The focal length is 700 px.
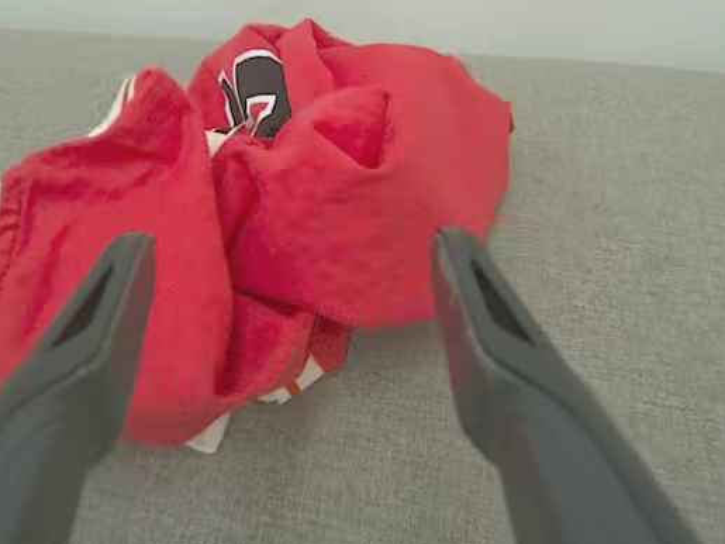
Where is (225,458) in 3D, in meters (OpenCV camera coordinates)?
(-0.044, 0.059, 0.221)

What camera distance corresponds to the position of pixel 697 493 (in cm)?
21.4

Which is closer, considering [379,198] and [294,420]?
[379,198]

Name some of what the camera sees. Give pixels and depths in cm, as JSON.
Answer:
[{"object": "garment", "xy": [330, 193], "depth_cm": 18.4}]

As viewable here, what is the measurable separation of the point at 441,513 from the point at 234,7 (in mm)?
509

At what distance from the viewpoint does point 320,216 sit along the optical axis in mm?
186

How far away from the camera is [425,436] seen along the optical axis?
0.739 feet

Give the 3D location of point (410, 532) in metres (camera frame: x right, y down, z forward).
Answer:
(0.014, 0.076, 0.207)

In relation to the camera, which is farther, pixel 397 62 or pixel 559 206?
pixel 559 206

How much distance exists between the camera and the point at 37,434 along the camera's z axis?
0.241ft

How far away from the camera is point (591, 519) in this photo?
6.8 centimetres

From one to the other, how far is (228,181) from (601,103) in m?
0.26

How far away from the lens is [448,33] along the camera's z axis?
574 millimetres

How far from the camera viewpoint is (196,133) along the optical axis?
18.8cm

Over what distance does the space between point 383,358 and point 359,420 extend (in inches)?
1.01

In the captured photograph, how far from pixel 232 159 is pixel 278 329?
49mm

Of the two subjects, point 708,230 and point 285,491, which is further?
point 708,230

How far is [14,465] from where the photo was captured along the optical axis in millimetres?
69
